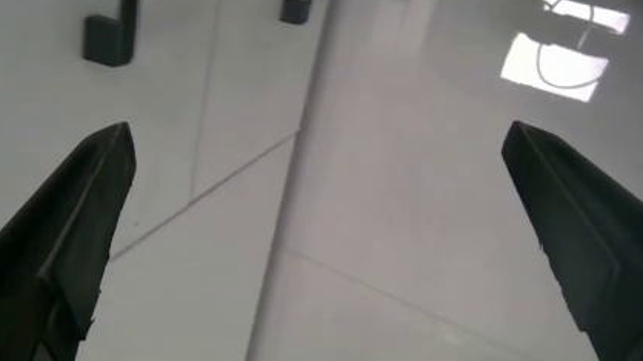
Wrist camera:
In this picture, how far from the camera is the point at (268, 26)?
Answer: 40.0 centimeters
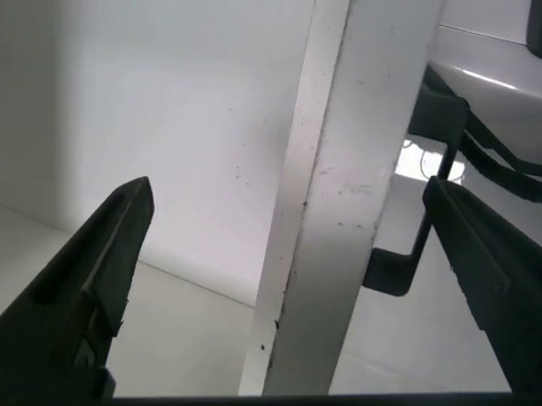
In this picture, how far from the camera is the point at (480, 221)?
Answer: 10.6 centimeters
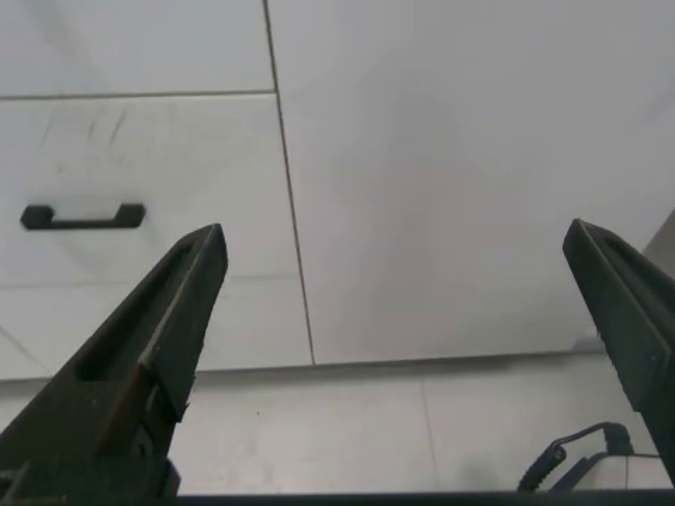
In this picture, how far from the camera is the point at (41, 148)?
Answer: 37.5 centimeters
